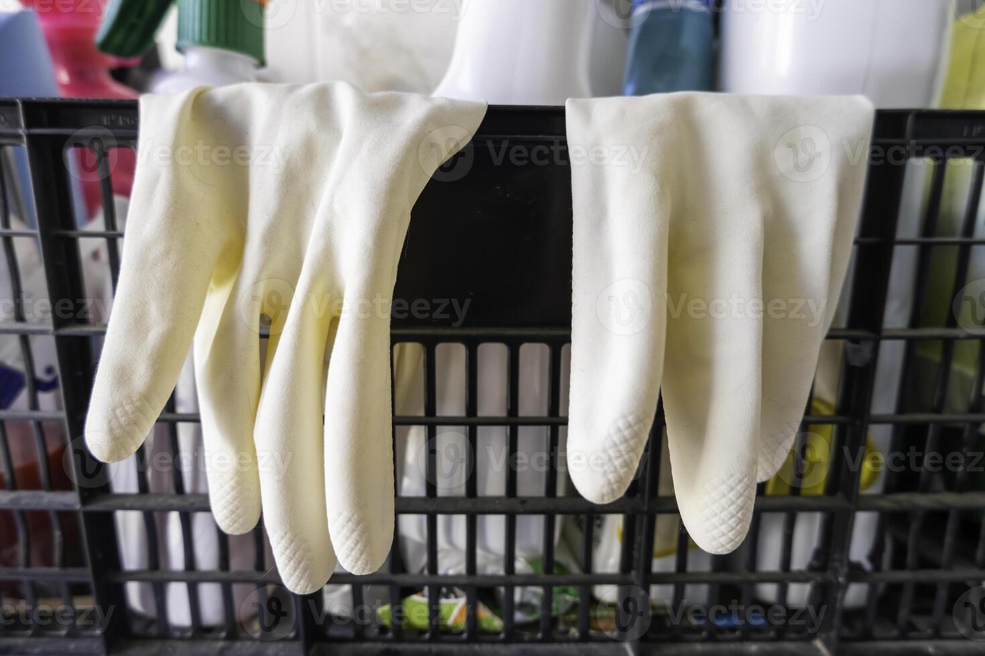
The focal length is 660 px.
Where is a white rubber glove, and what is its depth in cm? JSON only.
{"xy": [287, 264], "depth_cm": 24.8}
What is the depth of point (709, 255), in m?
0.24
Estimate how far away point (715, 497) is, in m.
0.23
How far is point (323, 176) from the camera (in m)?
0.24
